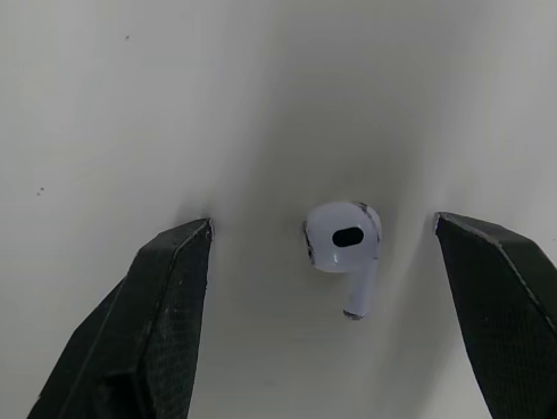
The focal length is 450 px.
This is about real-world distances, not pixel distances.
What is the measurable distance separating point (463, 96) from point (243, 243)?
0.06 meters

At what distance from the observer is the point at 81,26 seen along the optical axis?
3.35 inches

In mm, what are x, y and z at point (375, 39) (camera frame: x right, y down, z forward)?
(20, -36, 91)

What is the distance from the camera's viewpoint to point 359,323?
114mm

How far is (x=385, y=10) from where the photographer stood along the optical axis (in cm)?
8.9

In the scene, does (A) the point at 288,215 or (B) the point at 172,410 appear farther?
(A) the point at 288,215

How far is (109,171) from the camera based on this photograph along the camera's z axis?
3.80 inches

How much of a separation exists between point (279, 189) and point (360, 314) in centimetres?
3.9

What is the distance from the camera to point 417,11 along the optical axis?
0.09 metres

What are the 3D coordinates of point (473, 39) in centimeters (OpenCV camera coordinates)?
(4.2, -3.7, 9.2)

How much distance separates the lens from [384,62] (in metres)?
0.09

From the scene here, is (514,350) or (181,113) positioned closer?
(514,350)

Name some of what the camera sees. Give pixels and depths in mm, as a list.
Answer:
- white earbud (343, 248): 99 mm

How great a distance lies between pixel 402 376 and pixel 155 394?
79 mm

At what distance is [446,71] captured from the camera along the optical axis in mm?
95

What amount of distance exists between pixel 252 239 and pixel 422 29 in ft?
0.20

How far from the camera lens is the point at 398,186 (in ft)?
0.34
